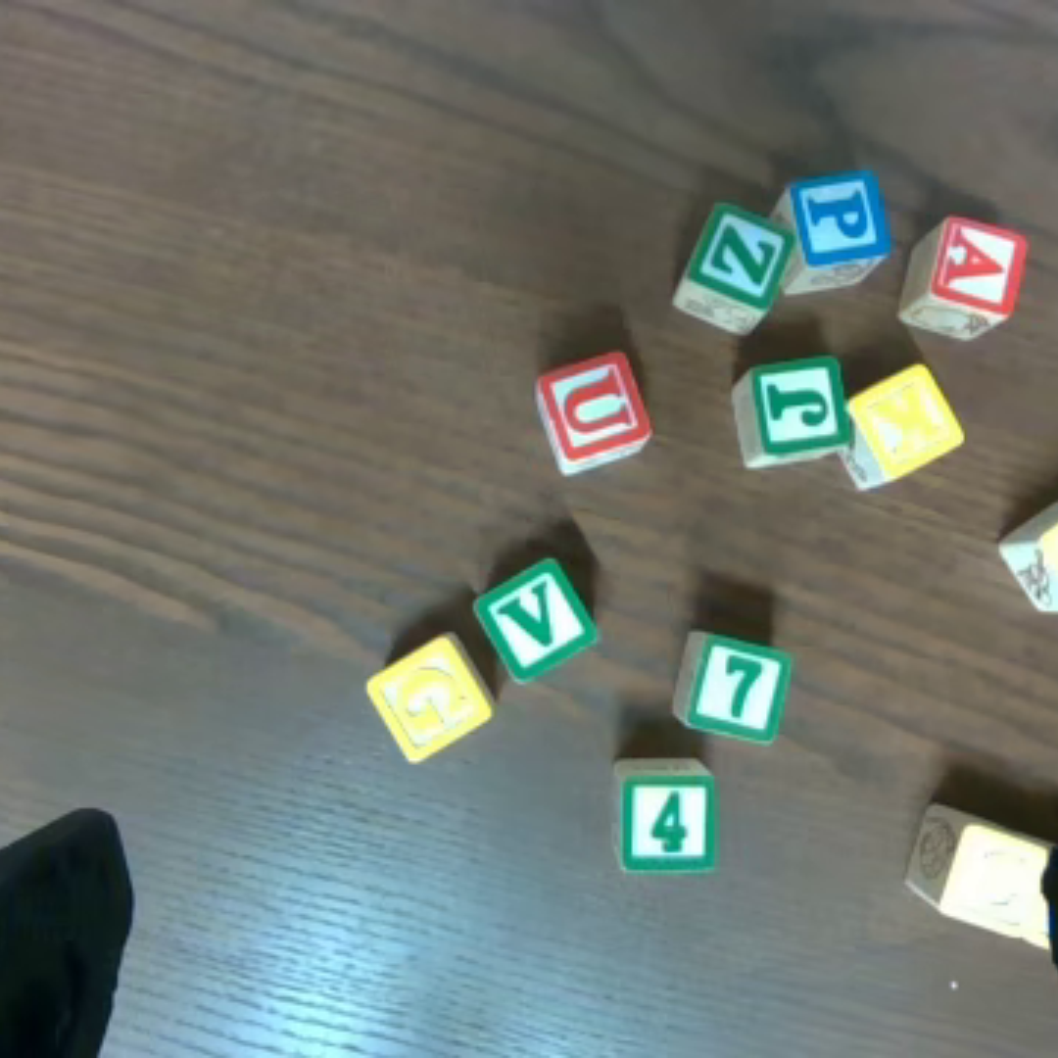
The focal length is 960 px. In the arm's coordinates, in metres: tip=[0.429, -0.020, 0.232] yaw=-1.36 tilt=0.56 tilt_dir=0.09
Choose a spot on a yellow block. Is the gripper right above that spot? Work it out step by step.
Yellow block: at (433, 700)
Where the gripper would land: (525, 693)
Error right in the image: about -0.029 m
Error up in the image: about -0.001 m
Image right, in the arm's axes = (cos(yaw), sin(yaw)) = (cos(-1.36), sin(-1.36)) = (0.209, -0.978)
Image up, in the arm's axes = (-sin(yaw), cos(yaw)) = (0.978, 0.209)
Move = error right * image right + error up * image up = -0.029 * (0.209, -0.978) + (-0.001) * (0.978, 0.209) = (-0.007, 0.028) m
Target = tip + move = (0.429, -0.020) + (-0.007, 0.028) = (0.422, 0.008) m
Distance to move = sqrt((-0.007)^2 + 0.028^2) = 0.029 m
Lined up (within 0.02 m)? 0.029 >= 0.02, so no
